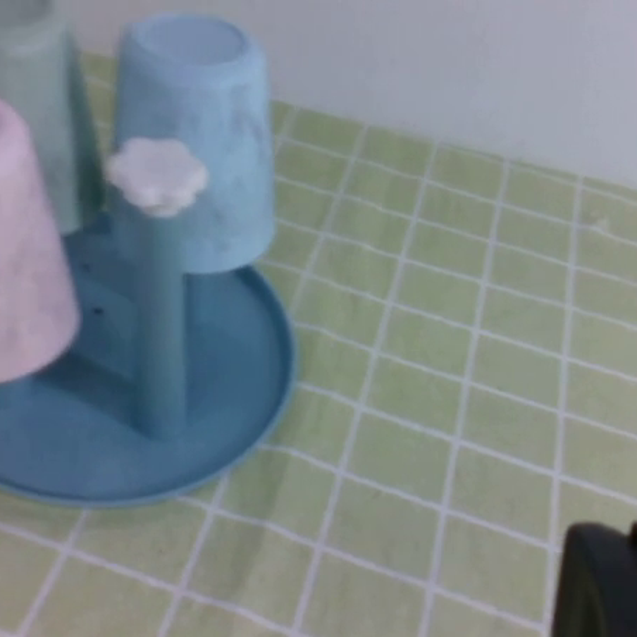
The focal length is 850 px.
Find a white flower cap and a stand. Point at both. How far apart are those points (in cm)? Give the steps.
White flower cap: at (157, 175), depth ≈ 28.3 cm
Stand: at (237, 360), depth ≈ 42.2 cm
Gap across the image ≈ 6.5 cm
Depth gap = 42.2 − 28.3 = 13.9 cm
Total distance = √(gap across the image² + depth gap²) = √(6.5² + 13.9²) = 15.3 cm
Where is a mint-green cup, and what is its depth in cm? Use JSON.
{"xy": [6, 85], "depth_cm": 32.3}
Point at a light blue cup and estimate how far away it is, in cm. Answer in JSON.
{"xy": [195, 134], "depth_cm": 32.9}
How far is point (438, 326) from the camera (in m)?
0.465
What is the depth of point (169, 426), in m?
0.379
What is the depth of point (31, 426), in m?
0.378
